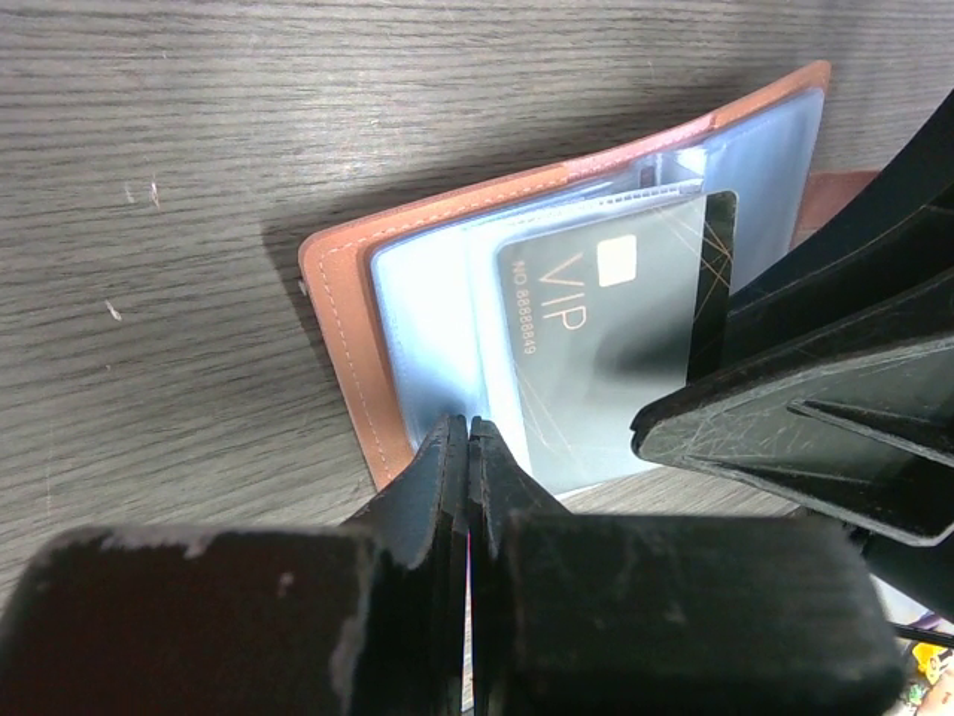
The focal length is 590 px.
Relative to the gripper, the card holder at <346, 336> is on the left.
